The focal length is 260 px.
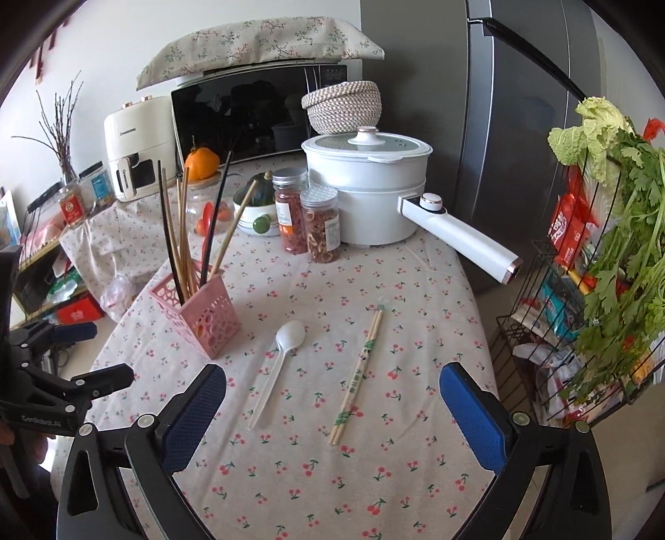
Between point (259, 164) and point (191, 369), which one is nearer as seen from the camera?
point (191, 369)

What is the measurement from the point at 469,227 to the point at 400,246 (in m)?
0.16

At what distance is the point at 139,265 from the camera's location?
0.61 m

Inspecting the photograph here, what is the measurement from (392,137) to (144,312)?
574mm

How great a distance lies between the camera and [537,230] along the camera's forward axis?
67.1 cm

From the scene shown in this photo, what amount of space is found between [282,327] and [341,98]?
42.2 cm

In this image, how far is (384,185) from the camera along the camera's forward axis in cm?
36.2

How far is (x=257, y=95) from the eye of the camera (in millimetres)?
459

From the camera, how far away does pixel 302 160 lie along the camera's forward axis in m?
0.65

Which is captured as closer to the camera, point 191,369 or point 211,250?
point 191,369

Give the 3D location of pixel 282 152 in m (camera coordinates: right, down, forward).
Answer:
(-0.138, -0.366, 0.587)

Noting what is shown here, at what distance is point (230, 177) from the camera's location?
515 millimetres

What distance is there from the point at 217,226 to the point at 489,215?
2.158 ft

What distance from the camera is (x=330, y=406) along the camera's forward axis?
0.833 ft

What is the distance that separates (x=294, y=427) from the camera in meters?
0.24

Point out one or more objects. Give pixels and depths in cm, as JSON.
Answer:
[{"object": "squash", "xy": [262, 192], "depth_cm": 45.8}, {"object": "long handle", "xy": [472, 241], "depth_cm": 29.6}, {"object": "white plastic spoon", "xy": [277, 366], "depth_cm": 29.1}]

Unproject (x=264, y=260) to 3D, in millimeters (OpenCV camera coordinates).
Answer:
(-125, -58, 444)

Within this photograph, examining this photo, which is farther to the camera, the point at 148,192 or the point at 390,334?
the point at 148,192
